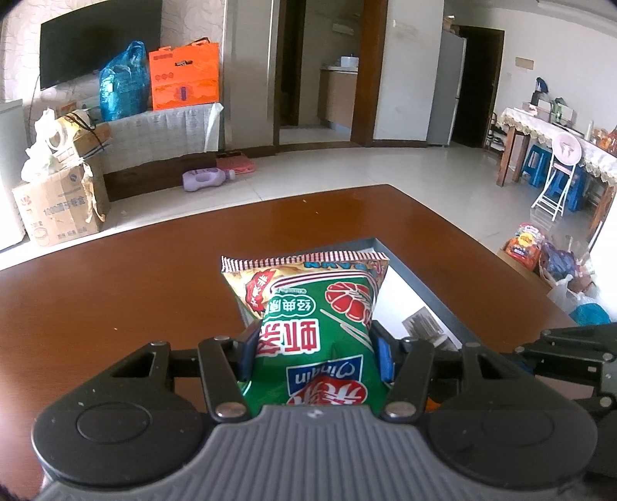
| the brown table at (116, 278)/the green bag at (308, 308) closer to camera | green bag |
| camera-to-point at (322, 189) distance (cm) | 178 |
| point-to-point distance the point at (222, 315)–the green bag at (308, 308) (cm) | 19 |
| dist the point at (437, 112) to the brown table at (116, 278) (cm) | 382 |
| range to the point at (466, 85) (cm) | 359 |
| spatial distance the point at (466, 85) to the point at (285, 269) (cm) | 509 |
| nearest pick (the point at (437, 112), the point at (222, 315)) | point at (222, 315) |
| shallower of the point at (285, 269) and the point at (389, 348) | point at (389, 348) |
